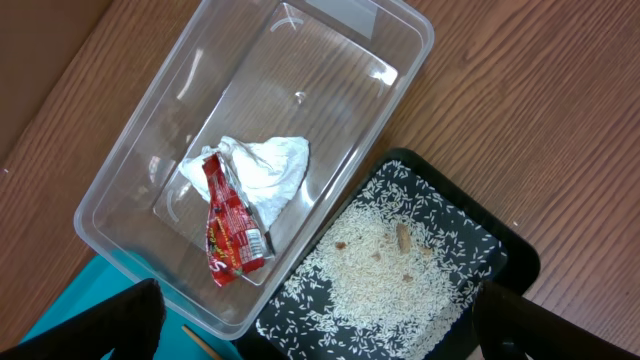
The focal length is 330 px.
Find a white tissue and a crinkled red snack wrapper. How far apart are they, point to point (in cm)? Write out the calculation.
White tissue: pixel (267, 164), depth ≈ 34.7 cm
Crinkled red snack wrapper: pixel (236, 243), depth ≈ 34.2 cm
Gap in the image plane ≈ 8.9 cm
Depth gap = 34.7 - 34.2 = 0.5 cm
Straight-line distance = sqrt(gap in the image plane^2 + depth gap^2) = sqrt(8.9^2 + 0.5^2) = 8.9 cm
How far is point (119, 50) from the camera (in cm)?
38.9
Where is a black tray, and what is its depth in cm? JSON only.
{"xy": [516, 275], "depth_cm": 32.2}
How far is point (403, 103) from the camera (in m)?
0.355
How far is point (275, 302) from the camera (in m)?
0.366
